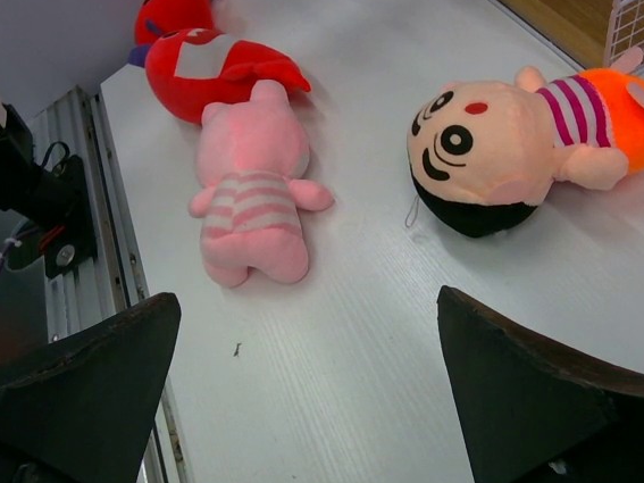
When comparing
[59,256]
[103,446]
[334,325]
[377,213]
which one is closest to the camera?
[103,446]

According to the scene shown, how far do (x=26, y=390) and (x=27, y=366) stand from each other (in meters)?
0.014

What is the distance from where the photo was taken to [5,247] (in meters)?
0.599

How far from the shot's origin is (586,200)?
0.330 metres

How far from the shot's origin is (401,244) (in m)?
0.374

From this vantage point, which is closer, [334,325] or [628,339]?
[628,339]

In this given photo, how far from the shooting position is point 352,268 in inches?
15.02

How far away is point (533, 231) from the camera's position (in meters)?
0.335

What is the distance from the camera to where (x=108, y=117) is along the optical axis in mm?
669

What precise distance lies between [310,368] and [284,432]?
51 millimetres

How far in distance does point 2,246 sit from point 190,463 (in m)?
0.453

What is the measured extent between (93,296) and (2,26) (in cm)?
46.9

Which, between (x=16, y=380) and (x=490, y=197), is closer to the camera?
(x=16, y=380)

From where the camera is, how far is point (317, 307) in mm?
377

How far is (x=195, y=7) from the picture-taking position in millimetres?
583

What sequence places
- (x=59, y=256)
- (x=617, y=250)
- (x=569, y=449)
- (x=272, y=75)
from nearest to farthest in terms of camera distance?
(x=569, y=449) → (x=617, y=250) → (x=272, y=75) → (x=59, y=256)

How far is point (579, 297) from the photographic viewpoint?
301 mm

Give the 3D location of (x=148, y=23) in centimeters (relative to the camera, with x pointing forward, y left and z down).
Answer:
(56.7, 22.1, -27.8)

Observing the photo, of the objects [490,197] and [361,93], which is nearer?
[490,197]

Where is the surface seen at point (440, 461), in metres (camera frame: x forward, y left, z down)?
(0.288, -0.076, 0.143)

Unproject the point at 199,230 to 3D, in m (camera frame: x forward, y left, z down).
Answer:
(0.477, 0.130, -0.012)

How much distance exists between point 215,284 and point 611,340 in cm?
32.5

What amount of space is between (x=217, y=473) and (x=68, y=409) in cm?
29.9
